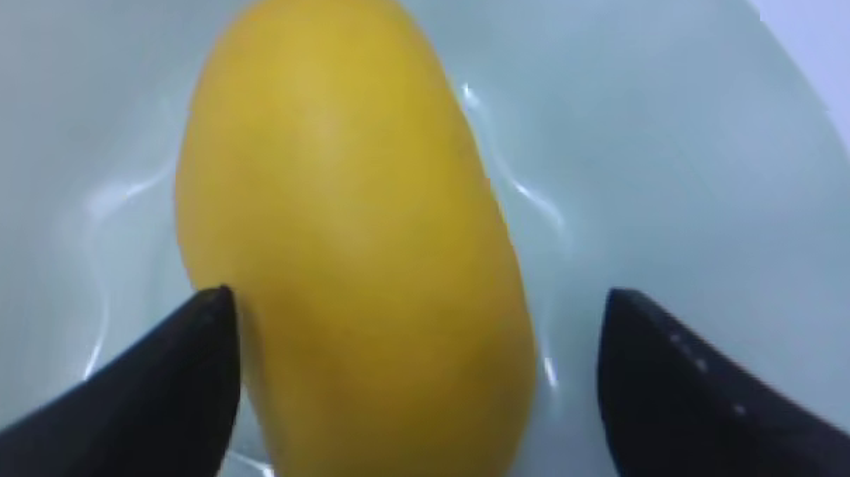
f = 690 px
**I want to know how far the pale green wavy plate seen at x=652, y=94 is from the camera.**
From the viewpoint of this photo, the pale green wavy plate is 6.1 inches away.

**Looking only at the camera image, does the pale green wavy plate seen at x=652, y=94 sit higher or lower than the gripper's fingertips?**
In the camera image, the pale green wavy plate seen at x=652, y=94 appears higher than the gripper's fingertips.

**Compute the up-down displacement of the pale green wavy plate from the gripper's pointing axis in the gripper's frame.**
According to the wrist camera, the pale green wavy plate sits relative to the claw's center line at 1.2 inches up.

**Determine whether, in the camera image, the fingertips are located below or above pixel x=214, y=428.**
The fingertips appear above pixel x=214, y=428 in the camera image.

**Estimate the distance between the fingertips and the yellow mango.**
Distance from the claw tips to the yellow mango is estimated at 0.9 inches.

